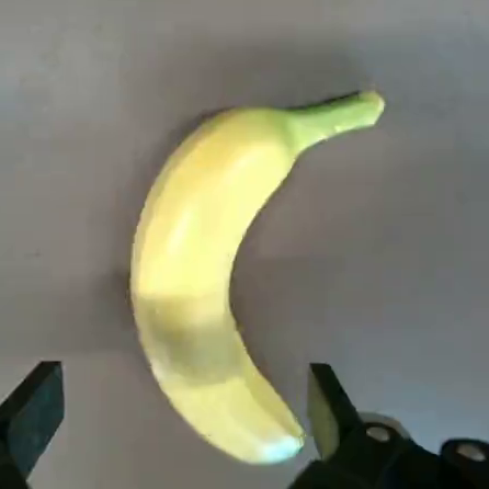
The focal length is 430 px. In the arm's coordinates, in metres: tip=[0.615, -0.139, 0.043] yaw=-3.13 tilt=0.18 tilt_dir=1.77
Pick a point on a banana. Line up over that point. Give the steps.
Banana: pixel (224, 171)
Where the gripper would land: (188, 345)
Error right in the image ≈ 0.014 m
Error up in the image ≈ 0.070 m
Image right, in the arm's axes = (cos(yaw), sin(yaw)) = (cos(-3.13), sin(-3.13)) = (-1.000, -0.012)
Image up, in the arm's axes = (-sin(yaw), cos(yaw)) = (0.012, -1.000)
Move = error right * image right + error up * image up = 0.014 * (-1.000, -0.012) + 0.070 * (0.012, -1.000) = (-0.013, -0.070) m
Target = tip + move = (0.615, -0.139) + (-0.013, -0.070) = (0.602, -0.209) m
Length of the move = sqrt((-0.013)^2 + (-0.070)^2) = 0.071 m
Lined up before the move (within 0.02 m)? 0.071 >= 0.02, so no
